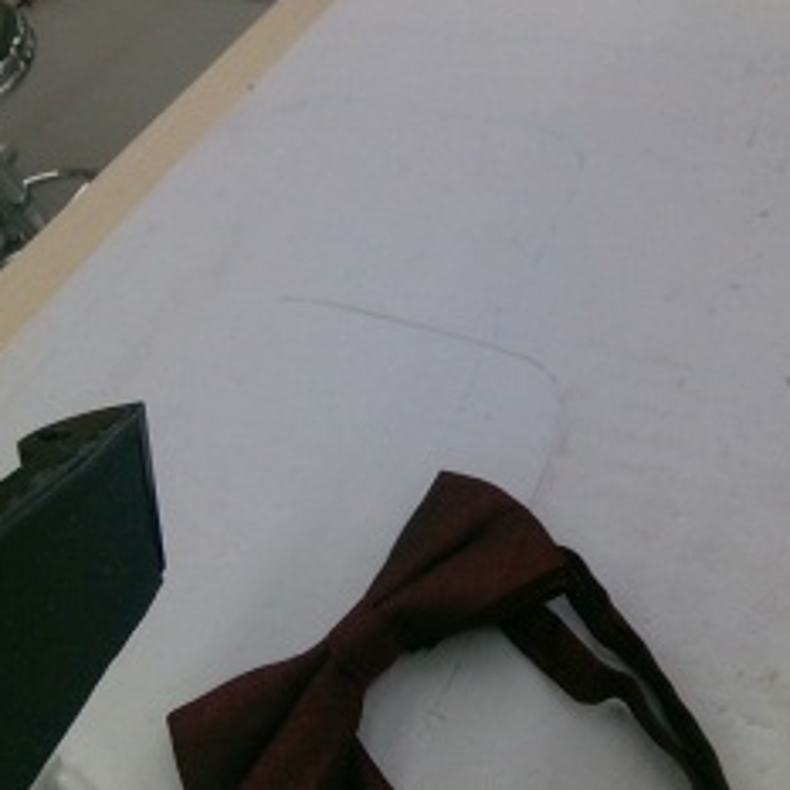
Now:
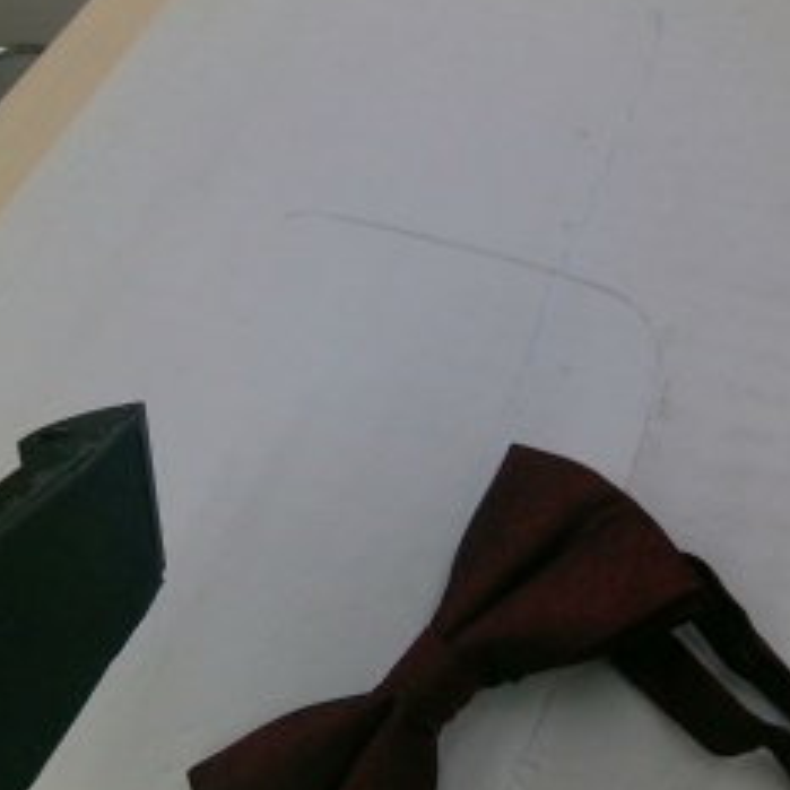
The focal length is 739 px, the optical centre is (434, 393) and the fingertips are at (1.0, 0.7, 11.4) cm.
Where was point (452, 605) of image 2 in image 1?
[381, 581]
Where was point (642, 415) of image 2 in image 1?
[545, 451]
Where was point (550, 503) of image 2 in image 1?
[463, 510]
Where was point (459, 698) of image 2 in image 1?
[383, 658]
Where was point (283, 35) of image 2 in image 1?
[291, 165]
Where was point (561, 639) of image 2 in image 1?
[459, 604]
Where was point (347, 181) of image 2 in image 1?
[330, 275]
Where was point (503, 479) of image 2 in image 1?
[431, 496]
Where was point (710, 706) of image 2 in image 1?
[577, 665]
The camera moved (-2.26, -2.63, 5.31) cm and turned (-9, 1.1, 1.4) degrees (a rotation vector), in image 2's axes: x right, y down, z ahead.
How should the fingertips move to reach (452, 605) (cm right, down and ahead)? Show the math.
Match in image 1: (381, 581)
Lens distortion: small
With the camera's turn undone = (381, 581) rotated by (9, -1.1, -1.4) degrees = (371, 463)
Disparity in y = 463 - 605 = -142 px
Pixels from centre = 463 - 393 = 70 px
Depth = (focal length * move down - pixels from centre * move ahead) / disparity = (739 * (-2.63) - 70 * 5.31) / (-142) = (-1943.57 - 371.7) / (-142) = -2315.27 / (-142) = 16.3 cm
Right of the camera = (x - centre x) * depth / focal length = (452 - 434) * 16.3 / 739 = 0.4 cm
Down from the camera = (y - centre y) * depth / focal length = (605 - 393) * 16.3 / 739 = 4.7 cm
Offset = (right, down, depth) - fingertips = (0.4, 4.7, 16.3) - (1.0, 0.7, 11.4) = (-0.6, 4.0, 4.9) cm
Would the fingertips close on that exact spot? no
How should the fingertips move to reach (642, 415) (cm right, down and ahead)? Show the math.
Match in image 1: (545, 451)
Lens distortion: small
With the camera's turn undone = (545, 451) rotated by (9, -1.1, -1.4) degrees = (530, 332)
Disparity in x = 530 - 642 = -112 px
Pixels from centre = 530 - 434 = 96 px
Depth = (focal length * move right - pixels from centre * move ahead) / disparity = (739 * (-2.26) - 96 * 5.31) / (-112) = (-1670.14 - 509.76) / (-112) = -2179.9 / (-112) = 19.5 cm
Right of the camera = (x - centre x) * depth / focal length = (642 - 434) * 19.5 / 739 = 5.5 cm
Down from the camera = (y - centre y) * depth / focal length = (415 - 393) * 19.5 / 739 = 0.6 cm
Offset = (right, down, depth) - fingertips = (5.5, 0.6, 19.5) - (1.0, 0.7, 11.4) = (4.5, -0.1, 8.1) cm
Would the fingertips close on that exact spot? no
